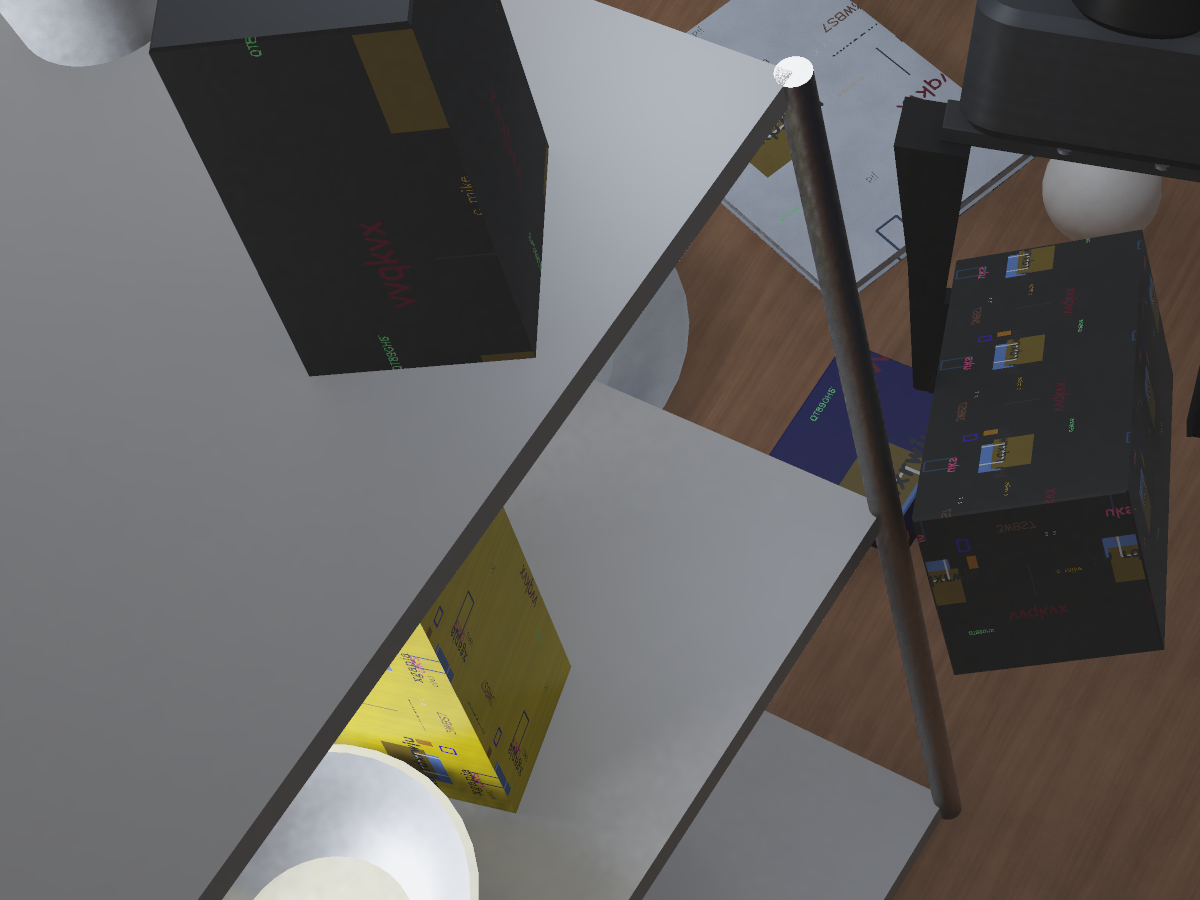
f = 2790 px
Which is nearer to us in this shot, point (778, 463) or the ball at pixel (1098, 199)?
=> Point (778, 463).
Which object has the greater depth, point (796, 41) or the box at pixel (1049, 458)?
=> Point (796, 41).
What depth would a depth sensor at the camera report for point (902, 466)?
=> About 127.7 cm.
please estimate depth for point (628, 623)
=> About 100.2 cm.
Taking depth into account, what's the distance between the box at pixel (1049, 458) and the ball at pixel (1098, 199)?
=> About 36.9 cm.
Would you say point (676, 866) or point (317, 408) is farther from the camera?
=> Point (676, 866).
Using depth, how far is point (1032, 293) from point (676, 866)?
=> About 30.4 cm.
